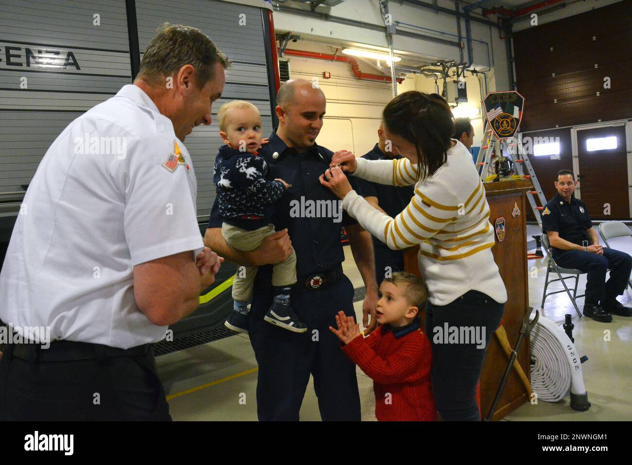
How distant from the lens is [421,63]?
12922 mm

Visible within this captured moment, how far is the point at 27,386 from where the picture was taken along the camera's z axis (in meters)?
1.22

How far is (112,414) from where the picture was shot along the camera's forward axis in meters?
1.26

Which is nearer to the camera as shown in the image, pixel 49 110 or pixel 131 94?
pixel 131 94

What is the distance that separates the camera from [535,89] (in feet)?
47.6

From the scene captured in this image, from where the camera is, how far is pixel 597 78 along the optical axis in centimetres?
1316

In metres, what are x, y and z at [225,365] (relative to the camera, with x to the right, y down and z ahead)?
(-0.88, 1.30, 4.53)

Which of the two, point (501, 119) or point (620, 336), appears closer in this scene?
point (620, 336)

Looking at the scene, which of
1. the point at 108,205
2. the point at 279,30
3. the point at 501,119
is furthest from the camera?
the point at 279,30

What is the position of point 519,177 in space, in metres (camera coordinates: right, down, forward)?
(1.54, -0.42, 3.51)

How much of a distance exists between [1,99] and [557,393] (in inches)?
168

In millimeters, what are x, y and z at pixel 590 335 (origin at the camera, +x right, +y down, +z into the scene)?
(2774, 1035, 4684)

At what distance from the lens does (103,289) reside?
120cm

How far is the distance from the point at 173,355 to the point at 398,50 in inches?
372

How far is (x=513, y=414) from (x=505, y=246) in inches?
47.5

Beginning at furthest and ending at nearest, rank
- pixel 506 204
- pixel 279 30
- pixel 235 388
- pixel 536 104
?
pixel 536 104 → pixel 279 30 → pixel 235 388 → pixel 506 204

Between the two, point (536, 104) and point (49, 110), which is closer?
point (49, 110)

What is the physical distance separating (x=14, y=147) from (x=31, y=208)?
2.21m

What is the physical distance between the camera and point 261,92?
13.7 feet

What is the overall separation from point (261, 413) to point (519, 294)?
6.55 ft

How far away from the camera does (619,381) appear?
3637mm

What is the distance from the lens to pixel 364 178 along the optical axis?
7.48ft

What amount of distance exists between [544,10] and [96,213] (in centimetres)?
1633
